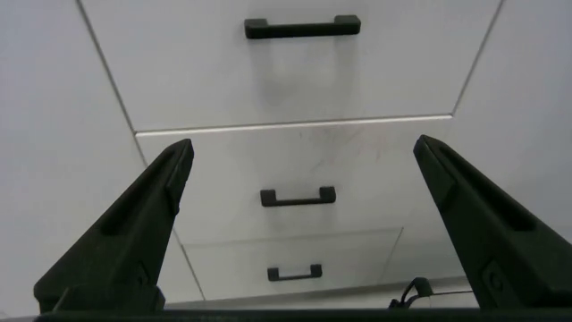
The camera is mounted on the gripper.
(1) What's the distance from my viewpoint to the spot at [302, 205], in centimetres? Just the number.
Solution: 43.6
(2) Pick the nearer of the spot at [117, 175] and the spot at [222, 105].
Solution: spot at [222, 105]
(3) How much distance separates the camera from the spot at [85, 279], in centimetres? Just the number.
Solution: 6.6
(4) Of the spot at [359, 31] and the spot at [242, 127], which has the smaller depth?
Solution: spot at [359, 31]
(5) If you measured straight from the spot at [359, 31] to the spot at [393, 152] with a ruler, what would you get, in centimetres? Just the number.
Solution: 17.0
